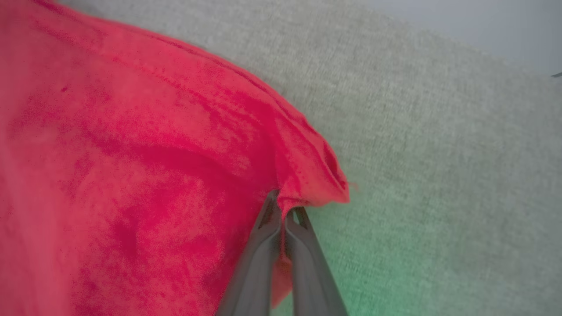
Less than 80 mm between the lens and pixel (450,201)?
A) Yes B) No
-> B
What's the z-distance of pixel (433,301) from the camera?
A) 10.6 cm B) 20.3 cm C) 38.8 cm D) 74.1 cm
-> A
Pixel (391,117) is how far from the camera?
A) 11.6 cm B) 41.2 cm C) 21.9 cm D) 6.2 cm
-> A
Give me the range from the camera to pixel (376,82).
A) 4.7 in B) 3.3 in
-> A
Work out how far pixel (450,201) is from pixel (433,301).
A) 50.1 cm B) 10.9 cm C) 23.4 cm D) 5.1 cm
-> D
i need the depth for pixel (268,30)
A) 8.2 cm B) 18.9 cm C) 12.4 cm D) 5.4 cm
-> C
